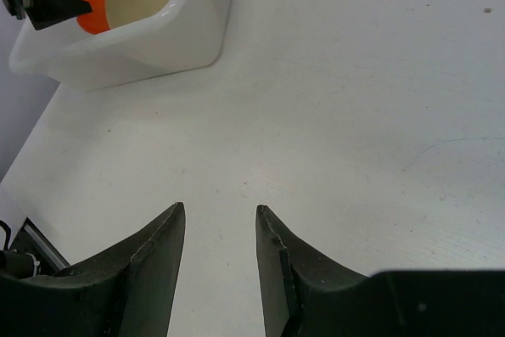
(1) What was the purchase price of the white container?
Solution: The photo does not show this.
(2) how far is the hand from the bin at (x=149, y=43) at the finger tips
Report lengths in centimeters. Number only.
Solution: 35.6
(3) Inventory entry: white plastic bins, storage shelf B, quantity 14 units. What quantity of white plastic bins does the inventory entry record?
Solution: 14 units.
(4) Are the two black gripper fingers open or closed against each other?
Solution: The two black gripper fingers are open, with a gap between their tips.
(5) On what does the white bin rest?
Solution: The white bin rests on a pale, flat surface that resembles a tabletop.
